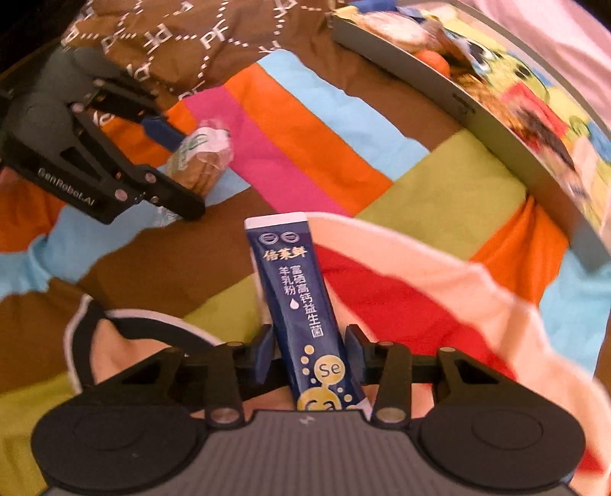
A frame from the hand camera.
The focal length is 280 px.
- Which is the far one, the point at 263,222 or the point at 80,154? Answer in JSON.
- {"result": "point at 263,222"}
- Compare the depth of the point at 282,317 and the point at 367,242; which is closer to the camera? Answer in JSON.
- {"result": "point at 282,317"}
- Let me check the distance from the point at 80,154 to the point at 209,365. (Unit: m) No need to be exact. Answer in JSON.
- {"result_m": 0.11}
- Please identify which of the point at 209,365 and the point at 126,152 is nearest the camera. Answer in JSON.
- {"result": "point at 209,365"}
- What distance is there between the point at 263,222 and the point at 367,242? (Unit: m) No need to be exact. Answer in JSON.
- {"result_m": 0.07}
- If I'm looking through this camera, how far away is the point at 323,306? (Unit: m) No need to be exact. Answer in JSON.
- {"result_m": 0.14}
